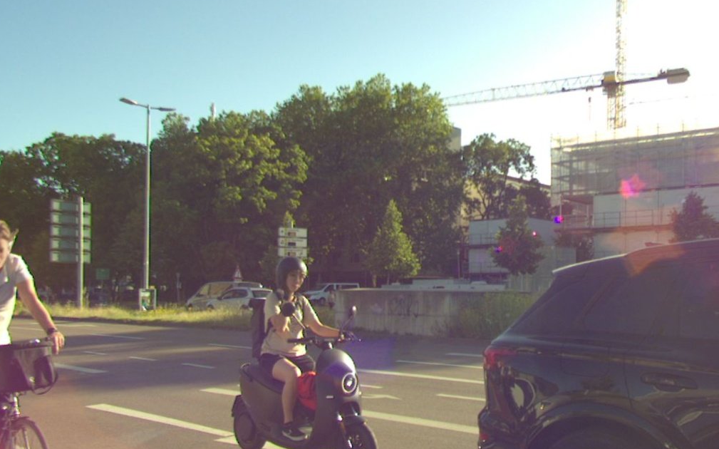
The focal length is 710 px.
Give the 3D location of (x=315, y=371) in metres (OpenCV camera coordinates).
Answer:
(-0.36, 1.18, 5.86)

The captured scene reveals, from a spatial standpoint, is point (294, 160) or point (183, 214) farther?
point (294, 160)

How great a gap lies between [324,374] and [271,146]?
62.1 meters

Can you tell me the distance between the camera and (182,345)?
17.9 meters

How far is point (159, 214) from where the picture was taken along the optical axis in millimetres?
61214

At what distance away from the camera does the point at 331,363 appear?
17.6 ft

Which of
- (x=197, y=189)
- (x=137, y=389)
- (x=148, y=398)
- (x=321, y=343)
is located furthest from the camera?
(x=197, y=189)

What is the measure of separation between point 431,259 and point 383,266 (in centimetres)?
3612

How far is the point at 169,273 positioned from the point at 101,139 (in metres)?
20.2

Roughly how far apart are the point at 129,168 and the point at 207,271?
2041 cm

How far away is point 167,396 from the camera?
968 centimetres

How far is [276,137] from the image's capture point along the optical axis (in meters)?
71.9

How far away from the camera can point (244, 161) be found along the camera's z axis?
67209 mm

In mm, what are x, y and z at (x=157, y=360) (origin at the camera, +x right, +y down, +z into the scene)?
(-3976, 2639, 14333)

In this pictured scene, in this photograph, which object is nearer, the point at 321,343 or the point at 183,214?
the point at 321,343

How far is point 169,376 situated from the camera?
11.8 metres

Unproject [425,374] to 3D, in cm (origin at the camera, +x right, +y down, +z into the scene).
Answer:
(103, 230, 1100)

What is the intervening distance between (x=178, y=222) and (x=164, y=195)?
4038mm

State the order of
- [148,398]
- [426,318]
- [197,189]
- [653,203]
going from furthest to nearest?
[197,189] → [653,203] → [426,318] → [148,398]

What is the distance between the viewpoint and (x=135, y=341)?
1947 centimetres

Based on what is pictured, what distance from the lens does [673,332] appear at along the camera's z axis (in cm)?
310

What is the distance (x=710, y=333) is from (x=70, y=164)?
8303cm

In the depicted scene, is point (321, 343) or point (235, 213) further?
point (235, 213)
